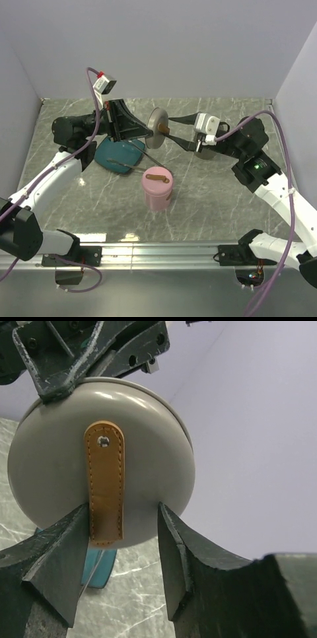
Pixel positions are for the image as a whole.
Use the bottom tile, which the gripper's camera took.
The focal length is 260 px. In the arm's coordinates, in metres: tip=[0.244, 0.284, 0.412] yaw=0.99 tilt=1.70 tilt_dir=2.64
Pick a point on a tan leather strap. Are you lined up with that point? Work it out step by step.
Tan leather strap: at (105, 480)
Where the gripper would land if lowered vertically: (122, 510)
Error right in the image ≈ -0.019 m
Error up in the image ≈ -0.003 m
Image right, in the arm's axes = (cos(yaw), sin(yaw)) = (cos(0.99), sin(0.99)) = (0.549, 0.836)
Image up, in the arm's axes = (-sin(yaw), cos(yaw)) = (-0.836, 0.549)
Move = error right · image right + error up · image up = -0.019 · (0.549, 0.836) + (-0.003) · (-0.836, 0.549) = (-0.008, -0.018) m
Goal = tip + move = (0.244, 0.284) + (-0.008, -0.018) = (0.236, 0.266) m
Length of the move = √((-0.008)² + (-0.018)²) = 0.01970 m
Lined up (within 0.02 m)? 0.01970 < 0.02, so yes
